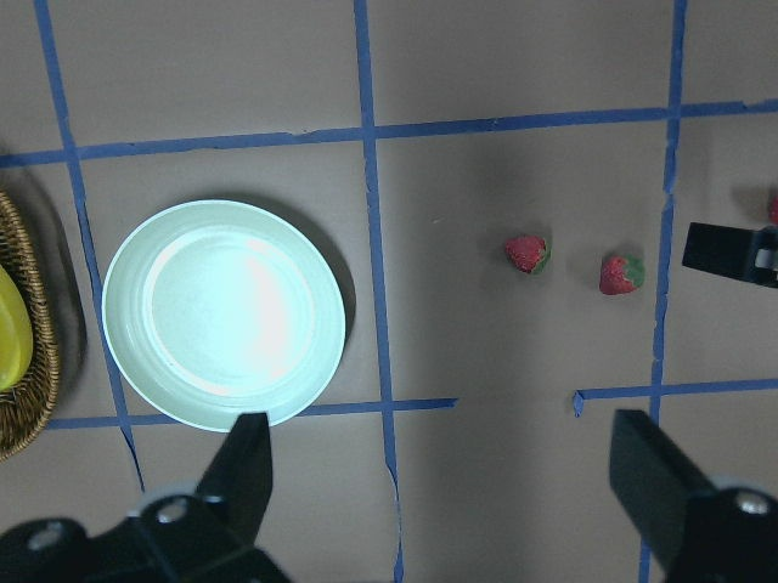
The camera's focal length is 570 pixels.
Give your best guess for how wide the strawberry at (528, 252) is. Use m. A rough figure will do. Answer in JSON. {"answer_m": 0.03}
